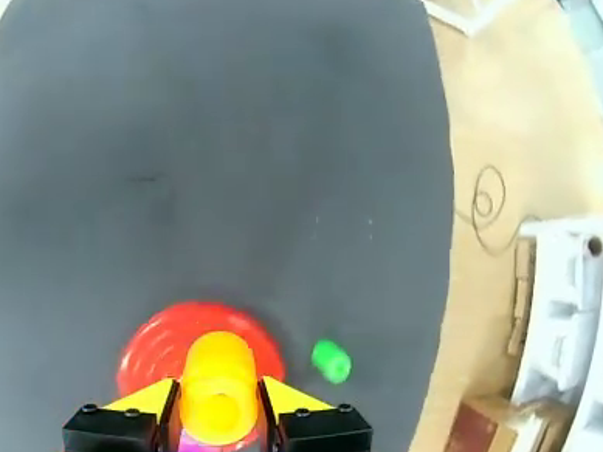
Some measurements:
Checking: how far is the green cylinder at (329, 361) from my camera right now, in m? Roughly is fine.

0.30 meters.

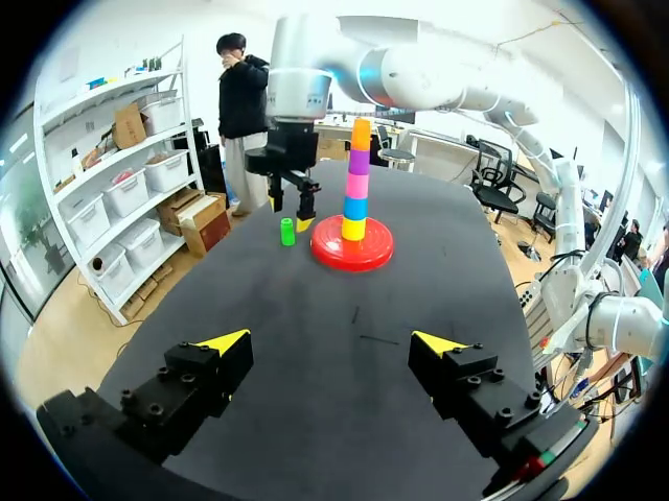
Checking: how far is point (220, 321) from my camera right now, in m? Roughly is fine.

0.30 meters.

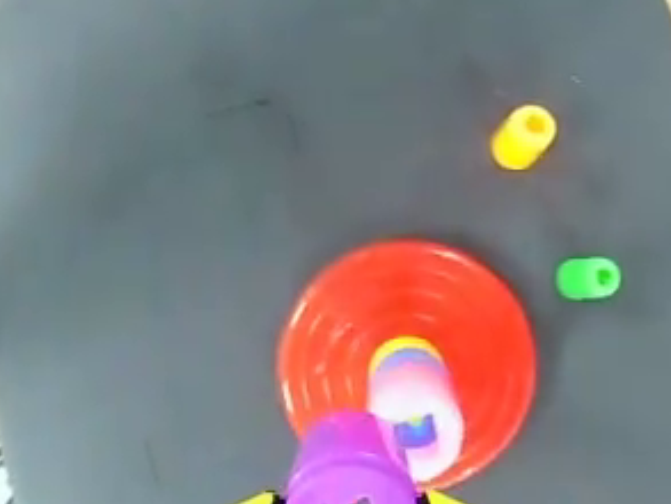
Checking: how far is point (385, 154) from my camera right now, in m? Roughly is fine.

0.34 meters.

